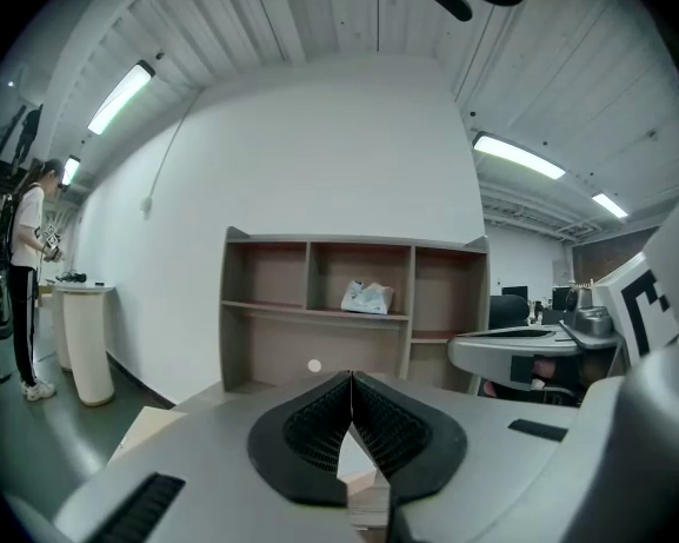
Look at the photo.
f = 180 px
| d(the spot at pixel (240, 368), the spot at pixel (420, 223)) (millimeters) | 904 |
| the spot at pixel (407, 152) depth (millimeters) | 666 |
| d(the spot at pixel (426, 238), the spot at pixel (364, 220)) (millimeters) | 243 |
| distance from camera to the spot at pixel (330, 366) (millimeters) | 605 |
